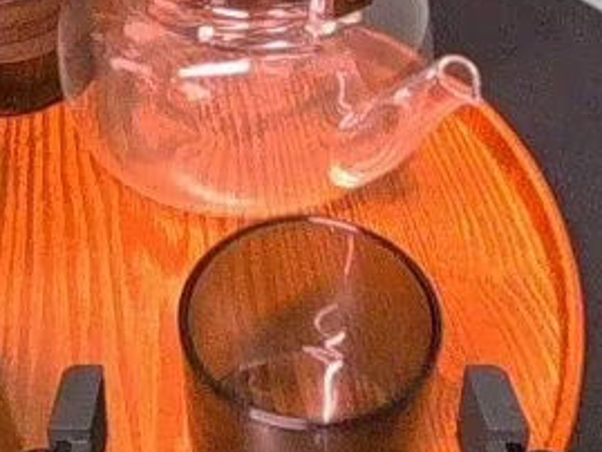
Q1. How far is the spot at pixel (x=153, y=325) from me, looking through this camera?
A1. Roughly 11.6in from the viewpoint.

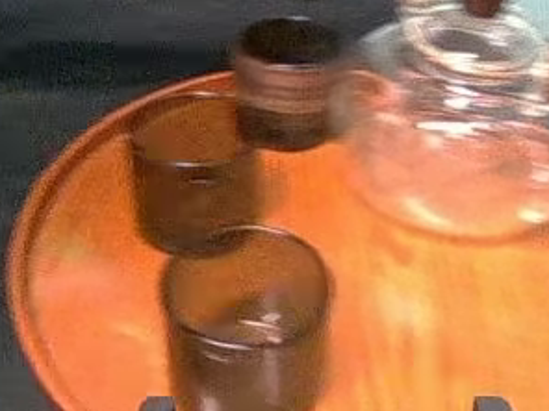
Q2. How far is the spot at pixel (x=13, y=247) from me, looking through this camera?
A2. Roughly 13.9in from the viewpoint.

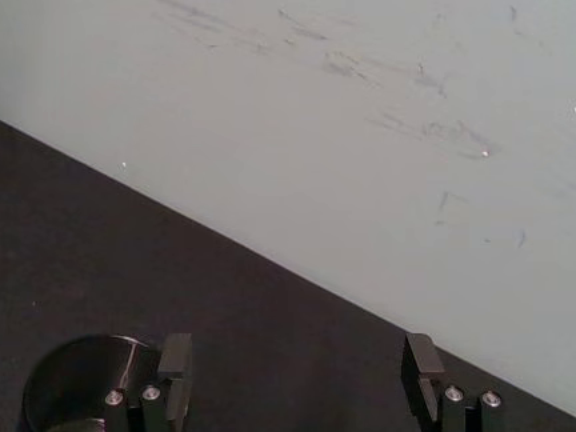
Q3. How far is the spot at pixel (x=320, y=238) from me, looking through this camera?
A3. Roughly 16.8in from the viewpoint.

